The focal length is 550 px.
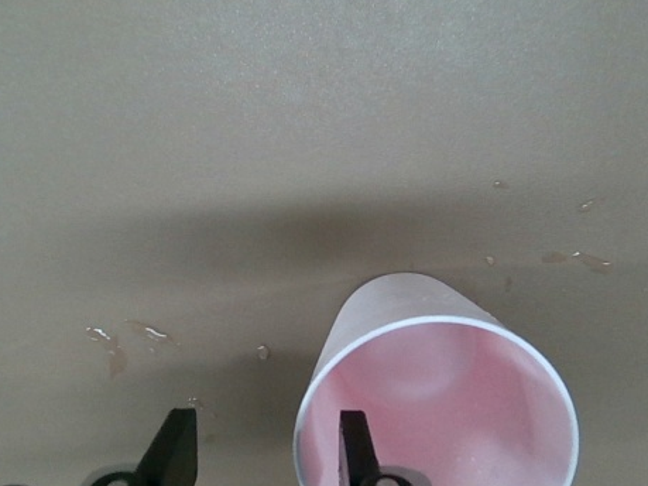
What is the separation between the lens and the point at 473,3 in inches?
7.91

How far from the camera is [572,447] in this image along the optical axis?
151 mm

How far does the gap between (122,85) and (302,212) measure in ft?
0.284

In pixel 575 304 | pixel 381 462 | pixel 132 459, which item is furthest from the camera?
pixel 132 459

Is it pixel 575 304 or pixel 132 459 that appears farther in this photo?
pixel 132 459

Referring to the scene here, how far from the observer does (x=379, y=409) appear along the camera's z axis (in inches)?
9.08

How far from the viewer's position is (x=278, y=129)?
212 millimetres

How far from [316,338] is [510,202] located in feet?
0.313

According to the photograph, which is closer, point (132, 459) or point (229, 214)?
point (229, 214)

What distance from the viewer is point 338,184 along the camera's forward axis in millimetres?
217

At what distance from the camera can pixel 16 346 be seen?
0.235m

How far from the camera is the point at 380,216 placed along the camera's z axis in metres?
0.219

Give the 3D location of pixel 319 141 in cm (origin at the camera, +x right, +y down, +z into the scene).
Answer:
(-0.2, -3.9, 21.3)

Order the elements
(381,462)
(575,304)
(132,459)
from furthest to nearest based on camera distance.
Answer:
1. (132,459)
2. (575,304)
3. (381,462)

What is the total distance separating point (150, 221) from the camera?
221 millimetres

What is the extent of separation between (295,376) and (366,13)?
14.9cm

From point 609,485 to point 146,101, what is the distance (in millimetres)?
254

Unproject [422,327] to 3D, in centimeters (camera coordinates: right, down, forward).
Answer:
(4.1, 3.5, 22.9)

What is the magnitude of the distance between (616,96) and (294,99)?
0.397ft

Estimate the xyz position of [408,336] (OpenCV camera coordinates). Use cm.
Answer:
(3.5, 3.9, 23.0)

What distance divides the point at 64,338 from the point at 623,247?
0.235m

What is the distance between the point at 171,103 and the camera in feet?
0.691
